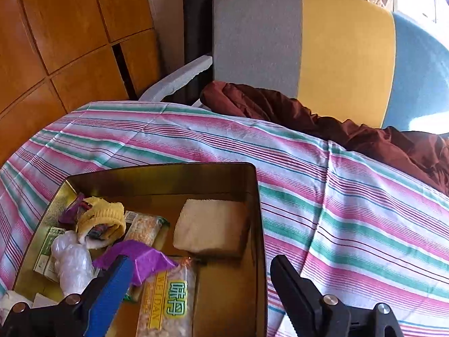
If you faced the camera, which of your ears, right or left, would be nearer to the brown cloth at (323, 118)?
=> Left
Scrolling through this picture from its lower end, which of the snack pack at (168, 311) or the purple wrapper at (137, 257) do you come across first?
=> The snack pack
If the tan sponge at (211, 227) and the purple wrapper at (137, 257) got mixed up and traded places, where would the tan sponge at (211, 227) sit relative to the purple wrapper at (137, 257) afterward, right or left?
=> Left
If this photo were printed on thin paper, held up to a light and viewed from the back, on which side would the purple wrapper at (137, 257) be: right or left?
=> Right
